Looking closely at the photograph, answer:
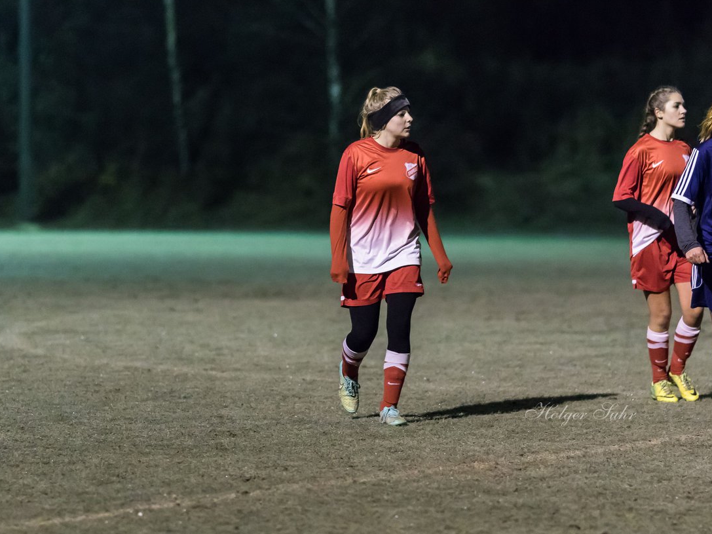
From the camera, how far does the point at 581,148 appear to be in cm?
7922

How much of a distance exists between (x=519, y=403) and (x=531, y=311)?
37.6 ft

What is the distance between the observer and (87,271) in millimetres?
38556

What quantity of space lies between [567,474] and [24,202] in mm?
62674

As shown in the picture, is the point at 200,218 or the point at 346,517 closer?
the point at 346,517

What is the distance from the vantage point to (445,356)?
69.2 ft

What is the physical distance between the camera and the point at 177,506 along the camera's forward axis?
10.8 meters

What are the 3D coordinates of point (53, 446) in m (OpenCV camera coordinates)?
(-1.65, 0.98, 13.46)

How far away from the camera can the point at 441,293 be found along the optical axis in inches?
1263

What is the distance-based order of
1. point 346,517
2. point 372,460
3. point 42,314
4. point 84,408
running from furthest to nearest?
point 42,314, point 84,408, point 372,460, point 346,517

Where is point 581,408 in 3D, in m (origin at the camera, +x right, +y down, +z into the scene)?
(1.45, 0.91, 15.89)

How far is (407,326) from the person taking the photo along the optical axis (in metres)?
14.8

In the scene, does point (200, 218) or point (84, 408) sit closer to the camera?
point (84, 408)

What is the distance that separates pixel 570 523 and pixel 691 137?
58.2 metres

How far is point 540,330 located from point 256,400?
8.18 metres

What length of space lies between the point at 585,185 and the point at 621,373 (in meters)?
55.5

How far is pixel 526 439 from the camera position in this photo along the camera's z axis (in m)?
13.8

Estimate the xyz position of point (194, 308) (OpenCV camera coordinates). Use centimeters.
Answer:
(-183, 48, 2807)

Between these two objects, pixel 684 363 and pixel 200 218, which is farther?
pixel 200 218

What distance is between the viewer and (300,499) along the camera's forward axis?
1102 cm

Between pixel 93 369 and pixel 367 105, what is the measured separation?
529 cm

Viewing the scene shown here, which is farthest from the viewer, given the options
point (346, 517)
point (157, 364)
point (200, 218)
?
point (200, 218)

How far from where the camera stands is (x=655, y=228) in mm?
16333
